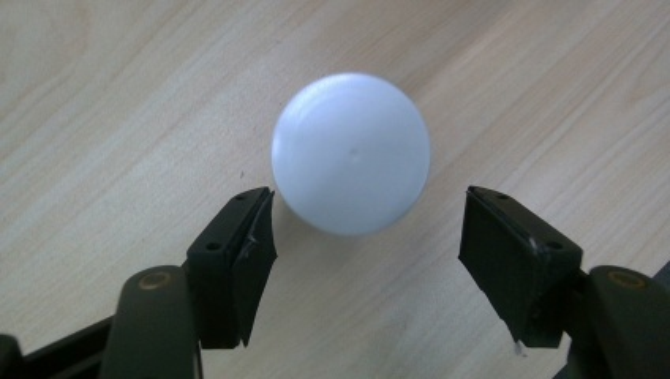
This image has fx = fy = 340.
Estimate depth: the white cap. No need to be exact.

Around 8 cm.

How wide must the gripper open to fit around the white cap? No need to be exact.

Probably around 4 cm.

